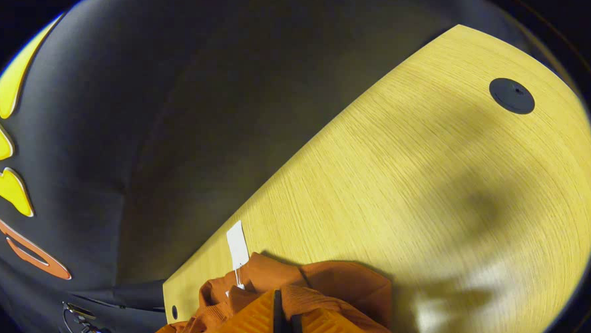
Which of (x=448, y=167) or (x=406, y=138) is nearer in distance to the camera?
(x=448, y=167)

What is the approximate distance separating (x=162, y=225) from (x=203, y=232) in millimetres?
102

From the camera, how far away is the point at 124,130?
14.7cm

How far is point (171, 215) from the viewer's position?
10.69 inches

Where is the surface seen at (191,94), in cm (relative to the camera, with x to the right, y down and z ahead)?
(-8.8, -7.5, 16.2)

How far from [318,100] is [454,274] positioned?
0.242 m

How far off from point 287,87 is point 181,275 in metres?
0.574

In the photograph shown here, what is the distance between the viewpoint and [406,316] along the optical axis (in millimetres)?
120

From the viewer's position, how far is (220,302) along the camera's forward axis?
26.6 centimetres

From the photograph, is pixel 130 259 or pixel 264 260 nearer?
pixel 264 260

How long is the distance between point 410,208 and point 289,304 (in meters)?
0.139

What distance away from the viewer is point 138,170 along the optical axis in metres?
0.186

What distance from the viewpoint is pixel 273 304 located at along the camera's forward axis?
0.323 ft

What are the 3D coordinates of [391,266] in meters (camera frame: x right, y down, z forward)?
(0.088, 0.095, 0.156)

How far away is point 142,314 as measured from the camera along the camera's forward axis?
50.3 centimetres

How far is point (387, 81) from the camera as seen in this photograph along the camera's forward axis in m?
0.255

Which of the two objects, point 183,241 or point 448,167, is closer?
point 448,167

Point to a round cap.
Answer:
(510, 94)
